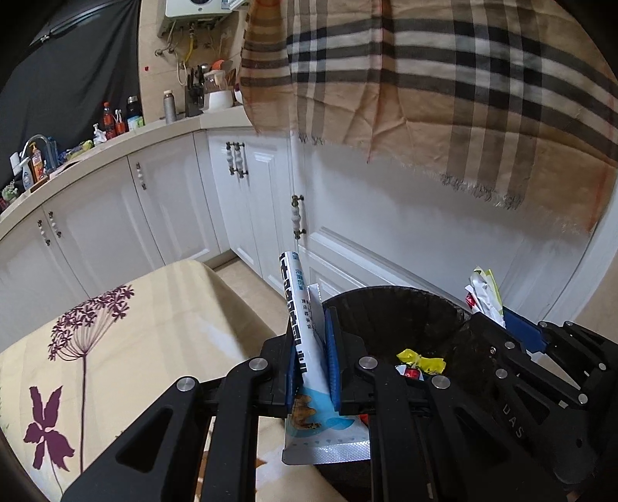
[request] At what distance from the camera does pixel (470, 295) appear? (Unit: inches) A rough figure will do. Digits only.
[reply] 6
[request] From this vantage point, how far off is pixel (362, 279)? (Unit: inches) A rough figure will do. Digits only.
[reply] 20
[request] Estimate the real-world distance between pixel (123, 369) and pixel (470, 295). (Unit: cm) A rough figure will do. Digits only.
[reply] 31
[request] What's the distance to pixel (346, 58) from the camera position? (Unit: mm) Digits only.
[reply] 237
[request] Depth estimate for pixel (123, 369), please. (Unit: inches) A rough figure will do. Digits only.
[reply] 6
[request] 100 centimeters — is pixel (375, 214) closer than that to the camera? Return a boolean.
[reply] true
